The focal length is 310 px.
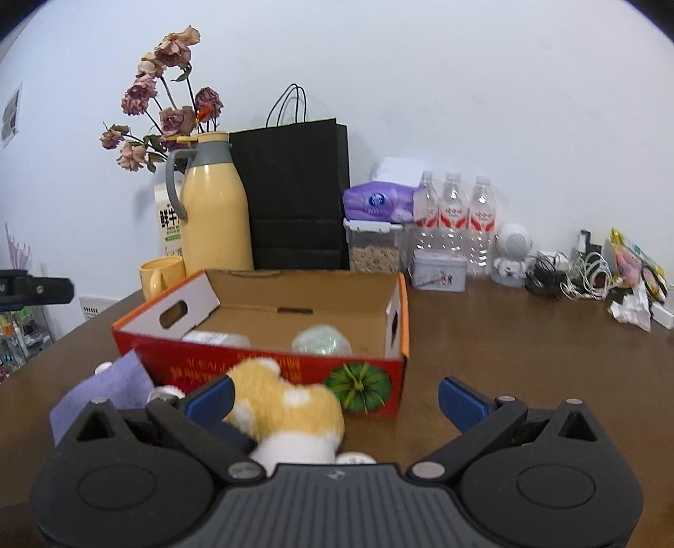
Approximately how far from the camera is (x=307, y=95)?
23.68 inches

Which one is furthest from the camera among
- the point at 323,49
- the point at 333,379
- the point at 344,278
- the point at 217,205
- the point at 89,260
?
the point at 89,260

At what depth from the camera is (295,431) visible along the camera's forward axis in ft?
0.65

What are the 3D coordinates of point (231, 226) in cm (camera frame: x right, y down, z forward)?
(-19.2, -13.9, 53.2)

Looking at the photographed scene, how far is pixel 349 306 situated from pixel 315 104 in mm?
480

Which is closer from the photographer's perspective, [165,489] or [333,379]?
[165,489]

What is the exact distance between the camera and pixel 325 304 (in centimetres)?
48.6

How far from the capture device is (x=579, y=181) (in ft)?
1.72

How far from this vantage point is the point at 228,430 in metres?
0.23

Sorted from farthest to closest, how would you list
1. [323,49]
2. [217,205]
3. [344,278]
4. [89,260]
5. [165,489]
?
[89,260] > [323,49] > [217,205] > [344,278] > [165,489]

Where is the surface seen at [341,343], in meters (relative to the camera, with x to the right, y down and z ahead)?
(0.004, 0.038, 0.302)

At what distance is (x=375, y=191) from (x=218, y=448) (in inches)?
21.27

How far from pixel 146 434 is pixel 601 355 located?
0.51 m

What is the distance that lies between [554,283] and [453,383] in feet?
1.98

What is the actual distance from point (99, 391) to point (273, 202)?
0.49 m

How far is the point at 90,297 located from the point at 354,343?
1.25 meters

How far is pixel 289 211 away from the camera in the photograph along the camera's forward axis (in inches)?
24.16

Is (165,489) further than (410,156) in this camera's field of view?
No

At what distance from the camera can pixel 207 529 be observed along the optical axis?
0.04 m

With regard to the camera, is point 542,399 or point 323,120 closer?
point 542,399

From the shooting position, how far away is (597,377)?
290 millimetres

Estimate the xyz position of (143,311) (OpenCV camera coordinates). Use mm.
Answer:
(-253, 9, 352)

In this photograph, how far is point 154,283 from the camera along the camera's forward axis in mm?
482
